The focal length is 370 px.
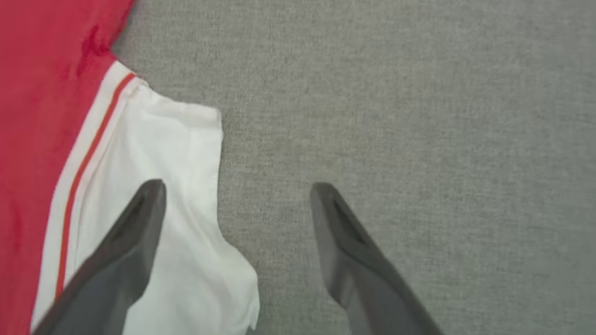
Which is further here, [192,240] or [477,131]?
[477,131]

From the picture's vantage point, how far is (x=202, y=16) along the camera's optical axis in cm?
19.1

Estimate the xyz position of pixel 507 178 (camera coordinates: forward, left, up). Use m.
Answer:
(0.197, -0.098, -0.005)

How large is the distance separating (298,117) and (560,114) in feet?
0.42

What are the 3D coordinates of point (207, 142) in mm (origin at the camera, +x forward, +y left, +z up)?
(175, 43, 12)

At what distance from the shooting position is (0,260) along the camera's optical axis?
0.526 feet

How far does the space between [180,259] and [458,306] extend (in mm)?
128

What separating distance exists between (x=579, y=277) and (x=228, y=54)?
0.20 m

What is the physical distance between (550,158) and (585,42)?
0.224ft

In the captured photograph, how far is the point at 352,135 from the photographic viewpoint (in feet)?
0.62

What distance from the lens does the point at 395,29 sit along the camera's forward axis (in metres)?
0.20

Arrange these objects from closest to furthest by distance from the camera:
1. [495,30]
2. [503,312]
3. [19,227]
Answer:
1. [19,227]
2. [503,312]
3. [495,30]

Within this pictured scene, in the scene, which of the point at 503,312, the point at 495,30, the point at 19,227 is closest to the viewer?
the point at 19,227

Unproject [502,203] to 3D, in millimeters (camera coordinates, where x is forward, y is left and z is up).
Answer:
(194, -94, -17)

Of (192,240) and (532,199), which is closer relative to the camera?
(192,240)

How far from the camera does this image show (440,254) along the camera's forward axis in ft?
0.62

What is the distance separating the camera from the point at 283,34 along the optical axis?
19.4 centimetres

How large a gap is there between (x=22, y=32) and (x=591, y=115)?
0.30 m

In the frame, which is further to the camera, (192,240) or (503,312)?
(503,312)

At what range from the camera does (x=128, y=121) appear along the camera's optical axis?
0.17 meters

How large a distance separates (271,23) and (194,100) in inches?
2.29

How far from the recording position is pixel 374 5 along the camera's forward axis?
203mm

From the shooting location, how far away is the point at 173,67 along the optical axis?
0.18 meters
